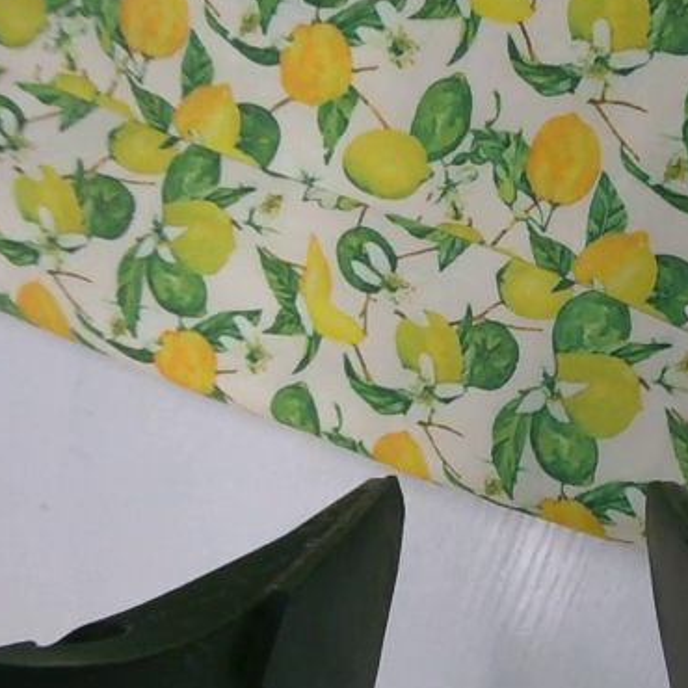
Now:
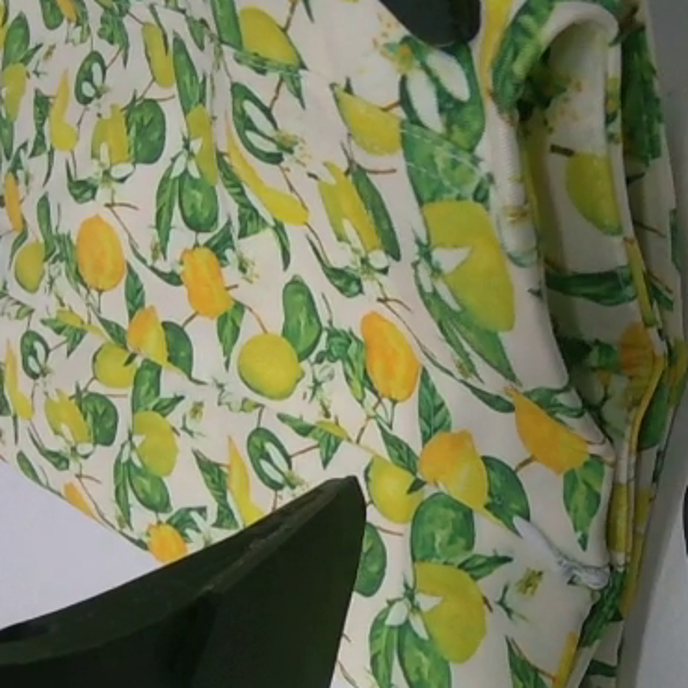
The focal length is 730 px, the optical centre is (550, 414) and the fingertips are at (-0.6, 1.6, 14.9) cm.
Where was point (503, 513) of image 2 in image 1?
[667, 306]
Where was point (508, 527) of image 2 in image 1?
[670, 317]
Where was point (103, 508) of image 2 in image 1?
[90, 312]
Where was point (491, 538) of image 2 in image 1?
[649, 329]
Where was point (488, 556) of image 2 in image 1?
[645, 344]
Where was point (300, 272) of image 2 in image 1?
[467, 70]
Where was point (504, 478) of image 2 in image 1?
[679, 273]
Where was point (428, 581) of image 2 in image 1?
[573, 369]
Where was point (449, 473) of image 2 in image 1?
[610, 271]
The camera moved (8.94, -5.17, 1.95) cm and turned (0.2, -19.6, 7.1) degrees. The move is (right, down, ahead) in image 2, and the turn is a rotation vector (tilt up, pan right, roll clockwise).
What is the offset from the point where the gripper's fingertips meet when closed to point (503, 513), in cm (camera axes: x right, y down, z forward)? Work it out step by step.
Match in image 1: (667, 306)
Lens distortion: small
With the camera's turn undone = (667, 306) rotated by (-0.2, 19.6, -7.1) degrees = (932, 264)
Disparity in x = 932 - 503 = 429 px
Pixels from centre = 932 - 550 = 382 px
Depth = (focal length * move right - pixels from centre * move ahead) / disparity = (730 * 8.94 - 382 * 1.95) / 429 = (6526.2 - 744.9) / 429 = 5781.3 / 429 = 13.5 cm
Right of the camera = (x - centre x) * depth / focal length = (503 - 550) * 13.5 / 730 = -0.9 cm
Down from the camera = (y - centre y) * depth / focal length = (513 - 414) * 13.5 / 730 = 1.8 cm
From the fingertips = (right, down, depth) - fingertips = (-0.9, 1.8, 13.5) - (-0.6, 1.6, 14.9) = (-0.3, 0.2, -1.4) cm
Between the fingers? yes
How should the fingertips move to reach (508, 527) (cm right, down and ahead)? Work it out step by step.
Match in image 1: (670, 317)
Lens distortion: small
With the camera's turn undone = (670, 317) rotated by (-0.2, 19.6, -7.1) degrees = (937, 275)
Disparity in x = 937 - 508 = 429 px
Pixels from centre = 937 - 550 = 387 px
Depth = (focal length * move right - pixels from centre * move ahead) / disparity = (730 * 8.94 - 387 * 1.95) / 429 = (6526.2 - 754.65) / 429 = 5771.55 / 429 = 13.5 cm
Right of the camera = (x - centre x) * depth / focal length = (508 - 550) * 13.5 / 730 = -0.8 cm
Down from the camera = (y - centre y) * depth / focal length = (527 - 414) * 13.5 / 730 = 2.1 cm
From the fingertips = (right, down, depth) - fingertips = (-0.8, 2.1, 13.5) - (-0.6, 1.6, 14.9) = (-0.2, 0.5, -1.4) cm
Between the fingers? yes
